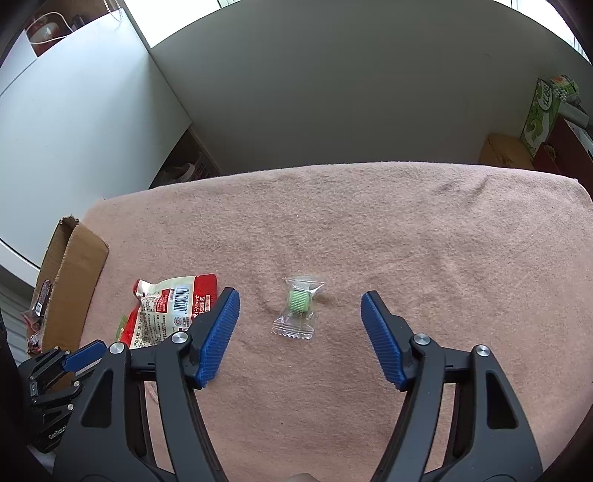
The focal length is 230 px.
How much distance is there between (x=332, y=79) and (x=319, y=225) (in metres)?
0.51

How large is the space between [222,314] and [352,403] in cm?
9.0

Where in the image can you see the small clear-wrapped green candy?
[299, 306]

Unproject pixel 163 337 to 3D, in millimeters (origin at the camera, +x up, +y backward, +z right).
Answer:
(-81, -144, -106)

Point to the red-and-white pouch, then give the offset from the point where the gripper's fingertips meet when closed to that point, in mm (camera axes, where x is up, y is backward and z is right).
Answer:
(174, 306), offset (-20, -23, -96)

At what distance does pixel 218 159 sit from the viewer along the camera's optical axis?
80.5 centimetres

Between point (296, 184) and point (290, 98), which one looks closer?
point (296, 184)

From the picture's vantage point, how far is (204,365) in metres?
0.07

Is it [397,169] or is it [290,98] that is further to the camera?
[290,98]

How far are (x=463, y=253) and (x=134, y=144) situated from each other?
0.69 metres

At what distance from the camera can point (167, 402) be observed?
43 millimetres

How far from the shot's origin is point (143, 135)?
0.48 meters

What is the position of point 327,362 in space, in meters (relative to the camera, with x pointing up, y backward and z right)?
(-0.076, -0.119, 0.018)

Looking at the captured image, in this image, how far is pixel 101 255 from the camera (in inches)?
8.60

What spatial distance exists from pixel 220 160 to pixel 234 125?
0.19 metres

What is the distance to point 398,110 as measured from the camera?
519 millimetres

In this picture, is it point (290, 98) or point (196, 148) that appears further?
point (196, 148)

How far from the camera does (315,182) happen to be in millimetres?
188

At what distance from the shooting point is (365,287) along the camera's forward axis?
136mm
